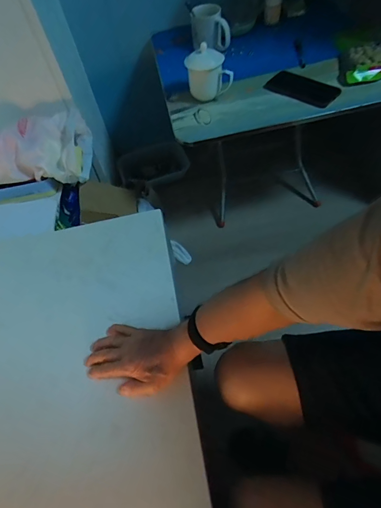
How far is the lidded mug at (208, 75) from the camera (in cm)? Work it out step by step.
Opposite edges: (192, 52), (222, 93)
Physical size ≈ 13.0 cm
Size in pixels = √((222 - 192)² + (93 - 52)²) = 51 px
Focal length ≈ 330 px
Depth = focal length × physical size / size in pixels = 330 × 13.0 / 51 = 84.1 cm
